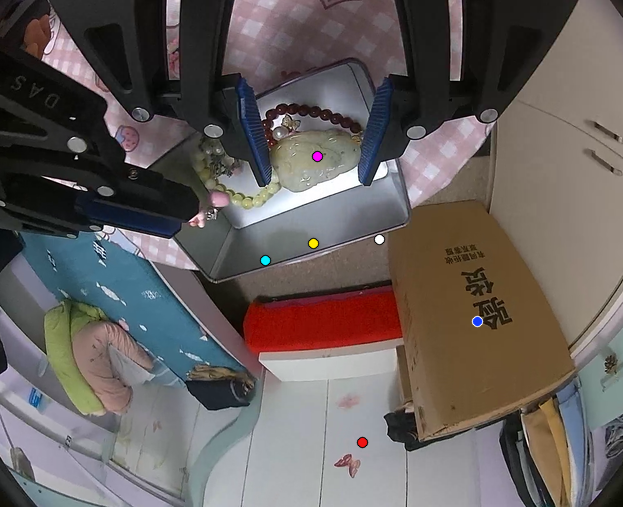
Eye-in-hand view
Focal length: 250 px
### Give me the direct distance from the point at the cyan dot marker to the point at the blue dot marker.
657mm

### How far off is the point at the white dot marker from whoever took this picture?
1130mm

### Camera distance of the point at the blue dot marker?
571mm

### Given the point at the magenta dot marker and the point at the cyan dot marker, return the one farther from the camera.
the point at the cyan dot marker

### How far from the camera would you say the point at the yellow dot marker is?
159mm

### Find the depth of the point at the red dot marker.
979mm

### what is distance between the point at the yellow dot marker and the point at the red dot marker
1273mm

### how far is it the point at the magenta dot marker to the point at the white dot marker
1063mm

